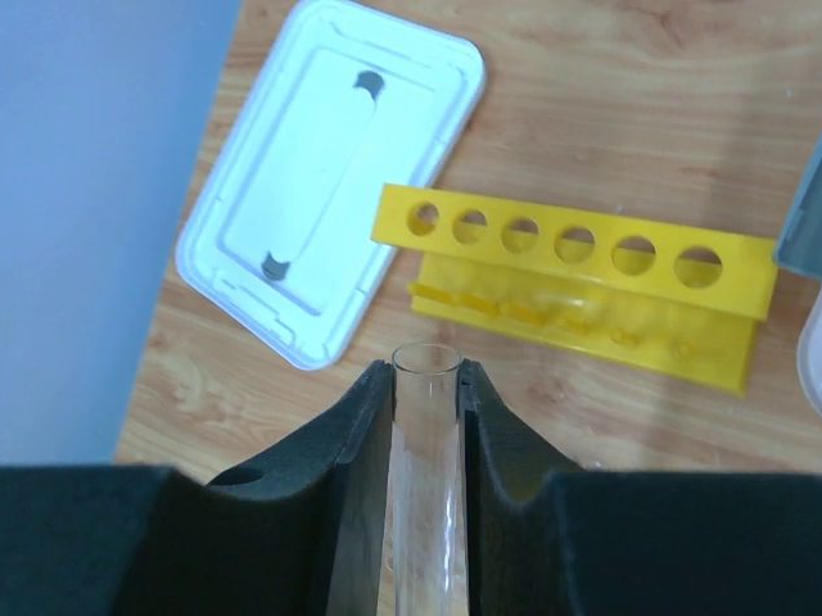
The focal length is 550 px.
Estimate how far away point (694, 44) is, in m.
0.38
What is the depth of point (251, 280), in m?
0.50
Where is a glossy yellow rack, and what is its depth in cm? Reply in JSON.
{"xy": [637, 291], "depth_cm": 28.3}
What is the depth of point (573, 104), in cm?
40.6
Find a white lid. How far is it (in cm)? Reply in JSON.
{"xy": [365, 93], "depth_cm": 47.9}
